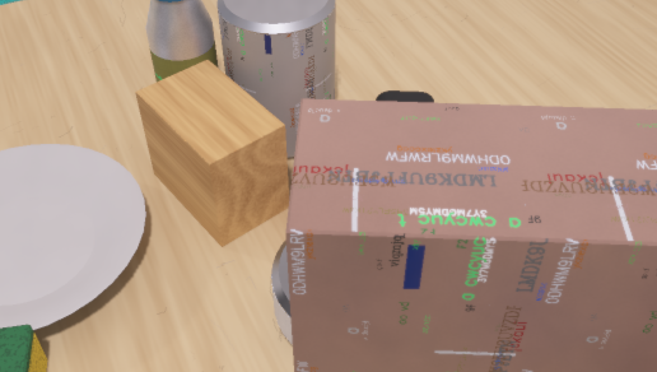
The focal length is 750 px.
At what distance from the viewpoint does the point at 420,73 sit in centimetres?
58.4

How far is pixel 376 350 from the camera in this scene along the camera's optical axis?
0.255 m

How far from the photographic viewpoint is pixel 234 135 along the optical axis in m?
0.427

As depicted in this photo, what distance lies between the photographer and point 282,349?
1.354ft

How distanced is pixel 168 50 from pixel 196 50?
0.057 ft

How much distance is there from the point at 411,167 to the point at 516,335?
0.067 meters

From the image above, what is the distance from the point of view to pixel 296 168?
0.230 metres

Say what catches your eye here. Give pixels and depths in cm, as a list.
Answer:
- box [539,277]: 22.2 cm
- plate [12,240]: 46.2 cm
- can [279,40]: 44.2 cm
- block [215,149]: 41.9 cm

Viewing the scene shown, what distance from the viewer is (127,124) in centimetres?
54.2

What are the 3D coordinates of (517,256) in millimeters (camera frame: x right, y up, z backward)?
(55, -20, -216)

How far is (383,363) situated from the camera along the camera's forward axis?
0.261 metres

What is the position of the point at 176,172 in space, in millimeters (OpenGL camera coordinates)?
(-95, 8, -465)

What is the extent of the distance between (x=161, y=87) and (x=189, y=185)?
63 millimetres

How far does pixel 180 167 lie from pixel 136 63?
0.175 m

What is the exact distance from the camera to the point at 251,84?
1.544 feet
